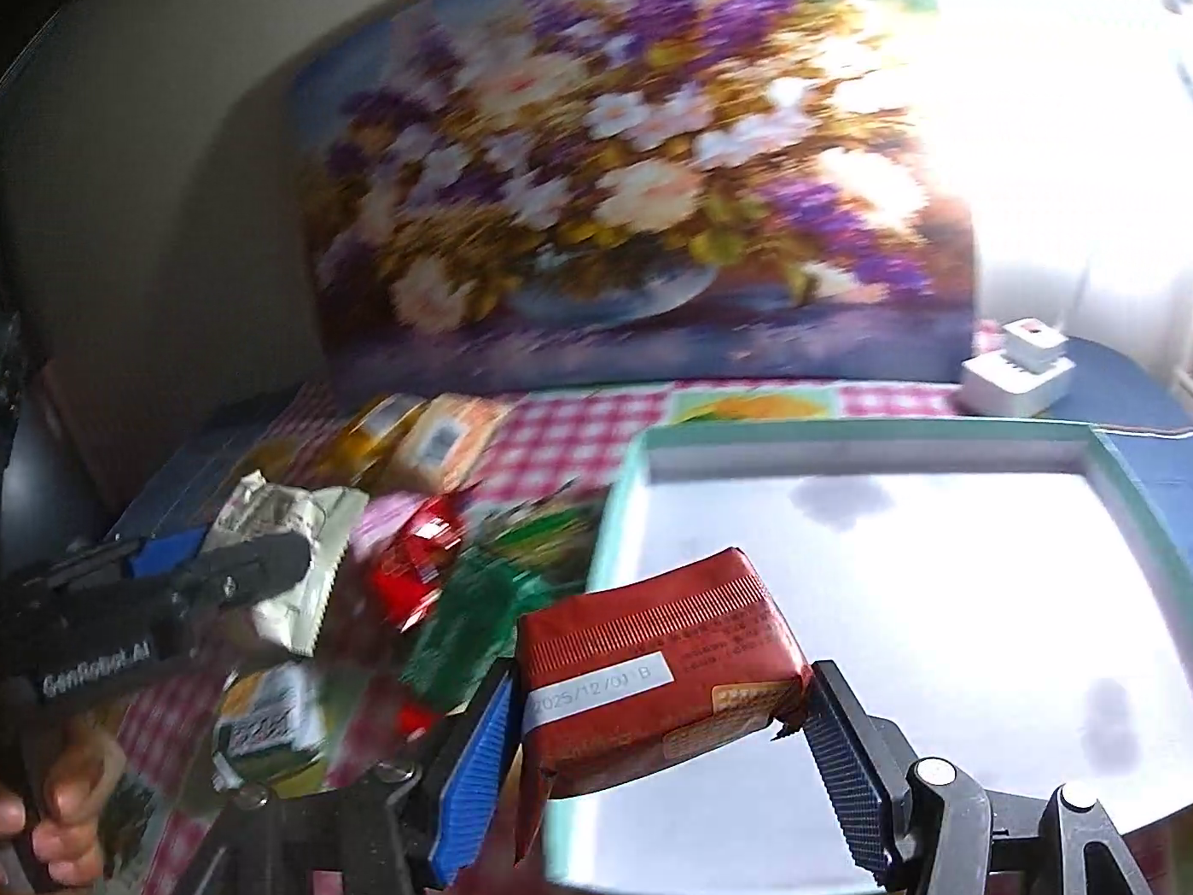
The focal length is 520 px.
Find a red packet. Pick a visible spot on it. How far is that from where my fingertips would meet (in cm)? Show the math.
Where the fingertips would meet: at (661, 670), depth ~ 12.9 cm
Red packet: at (659, 661), depth ~ 10.6 cm
Ahead = object depth - fingertip depth = 10.6 - 12.9 = -2.3 cm
Right of the fingertips ~ -0.1 cm
Down from the fingertips ~ -0.9 cm
Straight-line distance = sqrt(ahead**2 + right**2 + down**2) = sqrt((-2.3)**2 + (-0.1)**2 + (-0.9)**2) = 2.5 cm
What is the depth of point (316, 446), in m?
0.44
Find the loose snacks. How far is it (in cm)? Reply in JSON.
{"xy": [428, 558], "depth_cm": 22.5}
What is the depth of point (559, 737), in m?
0.10
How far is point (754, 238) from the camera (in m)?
0.33
